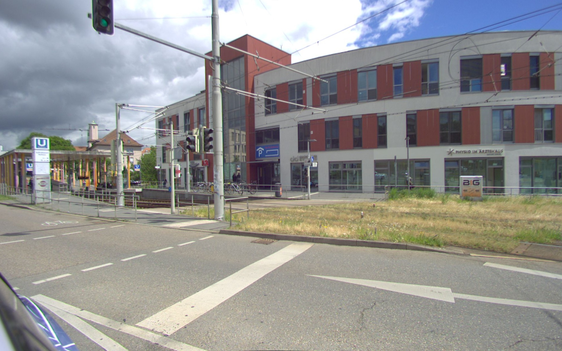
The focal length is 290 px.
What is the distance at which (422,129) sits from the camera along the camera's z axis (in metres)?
23.8

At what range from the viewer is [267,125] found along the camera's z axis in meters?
30.7

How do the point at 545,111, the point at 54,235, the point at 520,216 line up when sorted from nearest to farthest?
the point at 54,235, the point at 520,216, the point at 545,111

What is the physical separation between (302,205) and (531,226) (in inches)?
399

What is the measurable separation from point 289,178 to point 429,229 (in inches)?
822

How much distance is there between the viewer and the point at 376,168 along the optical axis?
2514 centimetres

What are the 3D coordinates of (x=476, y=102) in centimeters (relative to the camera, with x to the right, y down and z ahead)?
(1567, -553, 2293)

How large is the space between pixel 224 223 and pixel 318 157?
18.4 metres

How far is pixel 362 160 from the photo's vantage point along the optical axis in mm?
25400

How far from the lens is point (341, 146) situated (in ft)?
85.9

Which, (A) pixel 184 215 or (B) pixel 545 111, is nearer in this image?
(A) pixel 184 215

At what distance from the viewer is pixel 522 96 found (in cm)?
2254

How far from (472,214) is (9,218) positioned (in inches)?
736

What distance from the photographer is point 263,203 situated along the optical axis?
744 inches

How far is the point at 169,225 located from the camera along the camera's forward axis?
381 inches

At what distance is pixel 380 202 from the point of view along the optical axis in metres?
16.7

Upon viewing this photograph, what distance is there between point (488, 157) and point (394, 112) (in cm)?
783

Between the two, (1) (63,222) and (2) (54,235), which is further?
(1) (63,222)

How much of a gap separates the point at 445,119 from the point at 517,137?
17.4 feet

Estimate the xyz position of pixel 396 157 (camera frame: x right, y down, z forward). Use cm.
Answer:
(1004, -138, 2441)

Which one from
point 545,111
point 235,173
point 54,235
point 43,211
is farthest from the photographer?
point 235,173

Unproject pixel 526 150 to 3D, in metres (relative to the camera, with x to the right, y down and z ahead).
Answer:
(19.23, -1.83, 22.50)

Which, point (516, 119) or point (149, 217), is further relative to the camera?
point (516, 119)
